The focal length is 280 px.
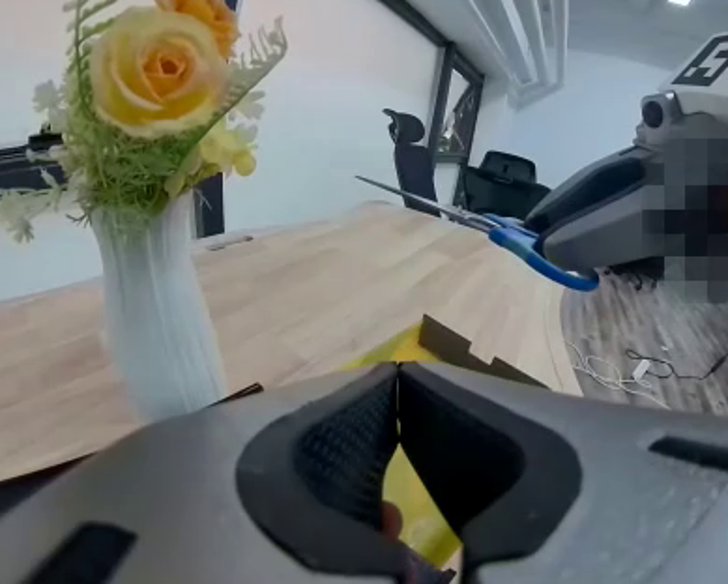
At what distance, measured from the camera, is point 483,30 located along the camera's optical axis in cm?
132.5

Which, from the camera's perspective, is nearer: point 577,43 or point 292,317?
point 292,317

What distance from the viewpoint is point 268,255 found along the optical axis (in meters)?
0.63

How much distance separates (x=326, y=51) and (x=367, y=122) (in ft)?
1.59

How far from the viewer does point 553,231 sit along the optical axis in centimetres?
13.5

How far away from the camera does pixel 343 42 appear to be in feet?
3.27

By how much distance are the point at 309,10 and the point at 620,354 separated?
2.76 metres

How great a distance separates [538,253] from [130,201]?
22.2cm

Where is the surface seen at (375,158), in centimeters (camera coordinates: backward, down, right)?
(-158.3, -80.9, 5.9)

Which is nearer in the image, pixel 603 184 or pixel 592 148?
pixel 603 184

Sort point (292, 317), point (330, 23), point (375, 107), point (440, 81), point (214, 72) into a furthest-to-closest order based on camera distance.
point (440, 81)
point (375, 107)
point (330, 23)
point (292, 317)
point (214, 72)

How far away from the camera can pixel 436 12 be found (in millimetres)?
1128

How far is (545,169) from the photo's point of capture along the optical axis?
9.614 ft

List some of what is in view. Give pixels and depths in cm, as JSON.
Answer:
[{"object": "scissors", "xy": [530, 246], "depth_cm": 13.9}]

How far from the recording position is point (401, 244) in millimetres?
773

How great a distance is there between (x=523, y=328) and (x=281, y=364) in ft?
1.36

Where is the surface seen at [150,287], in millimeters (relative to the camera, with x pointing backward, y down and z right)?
(-176, 3, -147)

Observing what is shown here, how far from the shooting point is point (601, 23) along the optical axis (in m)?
1.74
